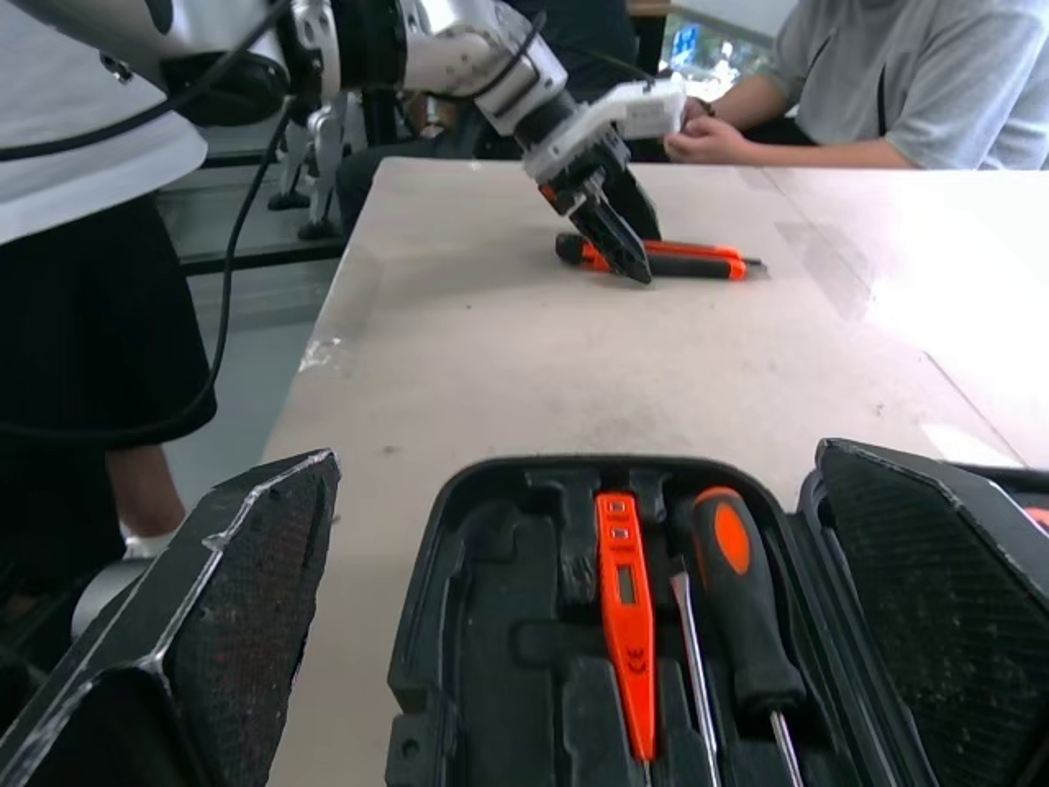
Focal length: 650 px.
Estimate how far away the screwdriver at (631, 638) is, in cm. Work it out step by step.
Physical size ≈ 1.5 cm
Opposite edges: (607, 640), (653, 637)
Apparent size = sqrt((653 - 607)^2 + (640 - 637)^2) = 46 px
Distance from the camera = focal length * physical size / apparent size = 650 * 1.5 / 46 = 21.2 cm
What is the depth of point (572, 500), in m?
0.262
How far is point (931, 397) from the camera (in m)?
0.339
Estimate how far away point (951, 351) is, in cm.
37.1
